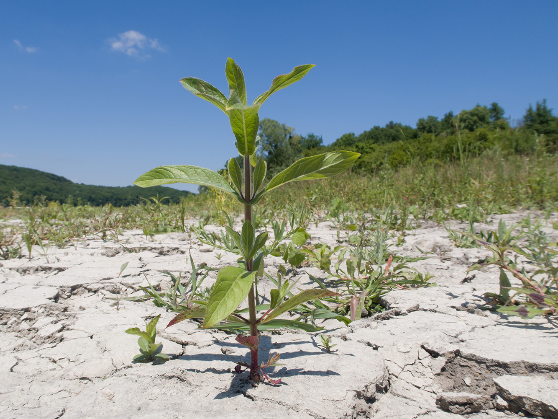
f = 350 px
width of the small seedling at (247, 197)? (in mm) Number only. 160
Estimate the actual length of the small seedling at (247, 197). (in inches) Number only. 9.1
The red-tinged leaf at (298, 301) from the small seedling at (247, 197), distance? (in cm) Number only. 9.0
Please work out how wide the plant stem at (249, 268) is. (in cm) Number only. 0.5
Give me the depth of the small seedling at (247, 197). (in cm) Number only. 26.9
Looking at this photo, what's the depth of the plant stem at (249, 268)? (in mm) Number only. 273
